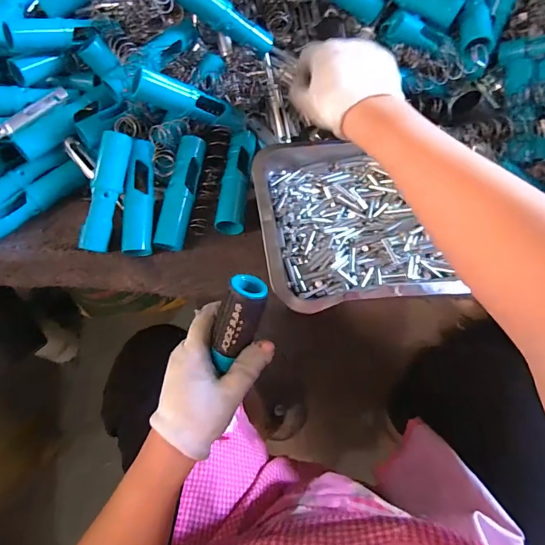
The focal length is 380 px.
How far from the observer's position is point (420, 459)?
514mm

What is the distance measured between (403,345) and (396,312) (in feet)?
0.281

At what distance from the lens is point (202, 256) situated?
0.412 metres

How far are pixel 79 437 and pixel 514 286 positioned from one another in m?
0.927

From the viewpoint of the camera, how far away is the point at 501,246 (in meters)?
0.264

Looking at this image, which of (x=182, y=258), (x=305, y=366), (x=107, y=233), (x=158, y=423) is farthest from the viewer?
(x=305, y=366)

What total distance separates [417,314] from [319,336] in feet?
0.878

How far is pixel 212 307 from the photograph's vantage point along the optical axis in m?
0.322

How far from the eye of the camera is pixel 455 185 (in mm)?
276

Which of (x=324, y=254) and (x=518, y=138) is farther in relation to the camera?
(x=518, y=138)

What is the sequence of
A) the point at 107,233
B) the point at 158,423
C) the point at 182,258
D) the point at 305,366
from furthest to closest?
the point at 305,366
the point at 182,258
the point at 107,233
the point at 158,423

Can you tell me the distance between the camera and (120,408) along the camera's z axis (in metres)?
0.507

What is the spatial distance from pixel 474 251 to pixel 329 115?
6.12 inches

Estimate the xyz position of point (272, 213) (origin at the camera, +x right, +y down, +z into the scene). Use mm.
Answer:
(-2, -60, 371)

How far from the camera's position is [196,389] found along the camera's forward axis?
0.298 metres

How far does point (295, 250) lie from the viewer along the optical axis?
383 millimetres

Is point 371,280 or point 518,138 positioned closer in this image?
point 371,280

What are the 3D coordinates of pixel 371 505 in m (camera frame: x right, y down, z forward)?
(0.101, 0.242, 0.450)

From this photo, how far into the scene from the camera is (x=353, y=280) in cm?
38.2

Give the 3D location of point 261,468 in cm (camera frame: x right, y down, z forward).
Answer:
(-1.8, 24.8, 52.8)

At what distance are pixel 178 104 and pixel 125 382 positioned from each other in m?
0.365

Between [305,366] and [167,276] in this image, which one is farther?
[305,366]

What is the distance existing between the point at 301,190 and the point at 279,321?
0.623 meters
